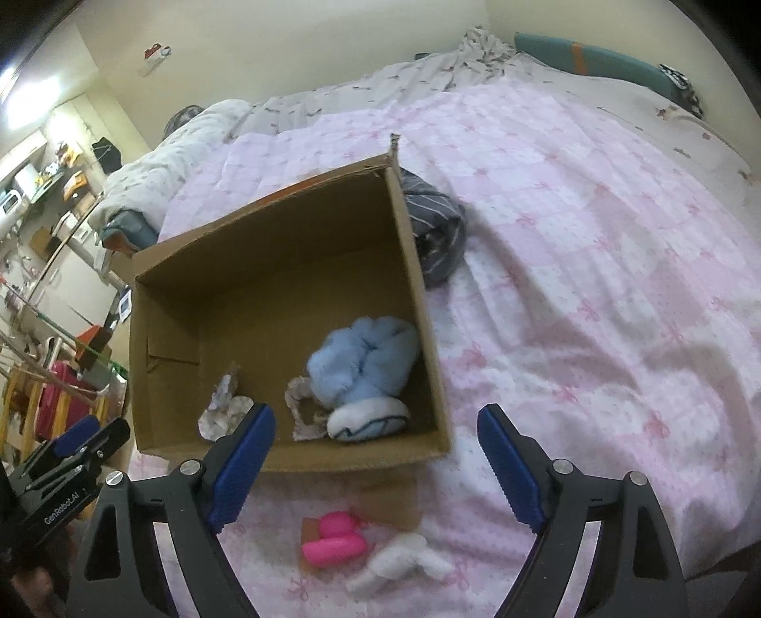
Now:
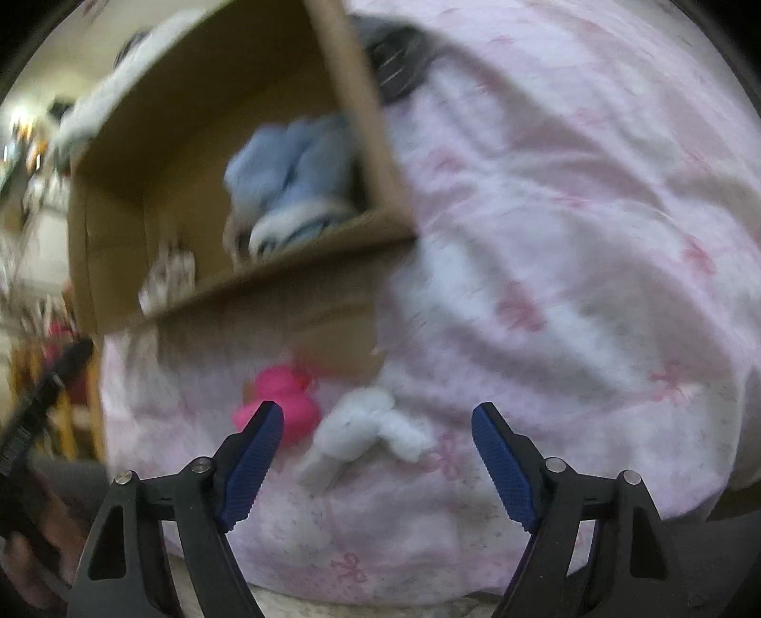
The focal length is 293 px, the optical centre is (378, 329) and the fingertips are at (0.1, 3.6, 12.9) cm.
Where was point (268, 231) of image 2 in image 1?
[344, 423]
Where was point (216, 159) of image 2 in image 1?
[282, 309]
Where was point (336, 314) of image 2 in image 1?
[389, 483]
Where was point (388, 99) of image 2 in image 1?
[430, 284]
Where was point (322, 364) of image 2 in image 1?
[375, 517]
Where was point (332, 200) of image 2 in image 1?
[393, 404]
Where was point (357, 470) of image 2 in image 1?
[396, 585]
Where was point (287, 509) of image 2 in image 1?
[333, 610]
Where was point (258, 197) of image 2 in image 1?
[336, 392]
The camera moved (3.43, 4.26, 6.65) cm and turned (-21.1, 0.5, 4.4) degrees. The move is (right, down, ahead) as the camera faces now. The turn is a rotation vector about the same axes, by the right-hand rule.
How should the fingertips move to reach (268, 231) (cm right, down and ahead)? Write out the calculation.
Same point in image 1: (344, 423)
Lens distortion: too large to triangulate
Estimated depth ≈ 13.9 cm
Right of the camera ≈ -5.8 cm
Down from the camera ≈ -5.1 cm
Offset = (right, down, depth) - fingertips = (-5.8, -5.1, 13.9) - (0.1, 3.6, 12.9) = (-5.9, -8.7, 1.0) cm
Is that point where the fingertips would close? no
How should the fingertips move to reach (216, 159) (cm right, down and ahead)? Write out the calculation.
Same point in image 1: (282, 309)
Lens distortion: too large to triangulate
Estimated depth ≈ 19.5 cm
Right of the camera ≈ -14.1 cm
Down from the camera ≈ -14.8 cm
Offset = (right, down, depth) - fingertips = (-14.1, -14.8, 19.5) - (0.1, 3.6, 12.9) = (-14.2, -18.4, 6.6) cm
Is that point where the fingertips would close? no
